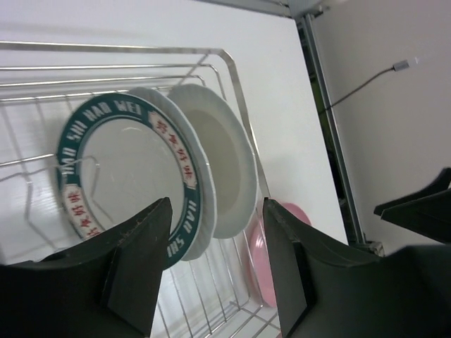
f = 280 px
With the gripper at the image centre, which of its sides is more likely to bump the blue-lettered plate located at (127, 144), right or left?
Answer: left
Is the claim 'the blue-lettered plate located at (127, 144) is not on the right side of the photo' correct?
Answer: yes
